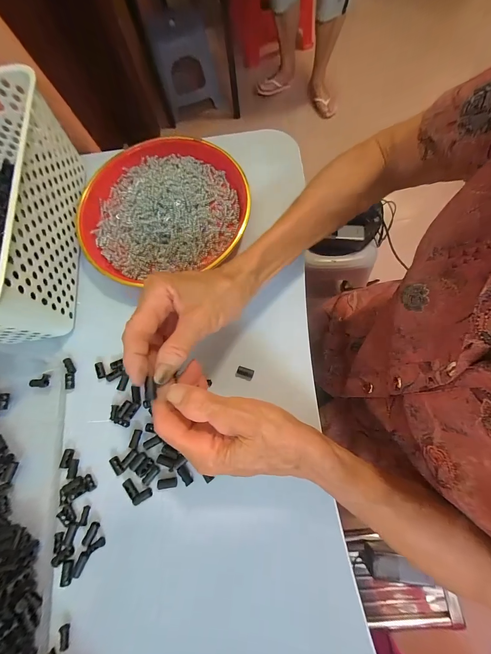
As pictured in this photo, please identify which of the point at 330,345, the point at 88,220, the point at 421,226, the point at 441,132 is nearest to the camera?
the point at 441,132

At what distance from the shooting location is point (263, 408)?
18.9 cm

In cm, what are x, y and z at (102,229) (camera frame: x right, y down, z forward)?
(-19.3, -13.2, 35.4)

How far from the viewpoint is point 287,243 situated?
10.22 inches

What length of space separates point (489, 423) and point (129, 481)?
0.996 feet

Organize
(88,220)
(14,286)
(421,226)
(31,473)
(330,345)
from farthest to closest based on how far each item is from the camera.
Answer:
(421,226)
(330,345)
(88,220)
(31,473)
(14,286)

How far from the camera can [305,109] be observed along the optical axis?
161.5 cm

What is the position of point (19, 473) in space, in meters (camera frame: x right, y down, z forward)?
(-0.237, 0.154, 0.277)

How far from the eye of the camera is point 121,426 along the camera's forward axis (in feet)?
0.94

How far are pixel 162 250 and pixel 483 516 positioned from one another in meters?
0.38

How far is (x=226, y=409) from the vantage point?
0.18 meters

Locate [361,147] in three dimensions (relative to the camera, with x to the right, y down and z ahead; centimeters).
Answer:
(12.3, -19.0, 27.8)

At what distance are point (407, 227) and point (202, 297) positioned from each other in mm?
830

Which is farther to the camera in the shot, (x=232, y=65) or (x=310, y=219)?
(x=232, y=65)

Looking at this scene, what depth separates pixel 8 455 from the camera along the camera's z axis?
0.28m

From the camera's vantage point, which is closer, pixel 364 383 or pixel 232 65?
pixel 364 383

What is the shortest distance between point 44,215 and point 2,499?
0.30 meters

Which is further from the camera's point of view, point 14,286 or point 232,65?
point 232,65

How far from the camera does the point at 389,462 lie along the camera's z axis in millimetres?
331

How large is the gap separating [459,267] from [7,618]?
0.47 m

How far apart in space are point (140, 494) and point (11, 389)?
0.20 metres

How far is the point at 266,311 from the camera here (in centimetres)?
32.0

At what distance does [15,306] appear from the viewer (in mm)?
245
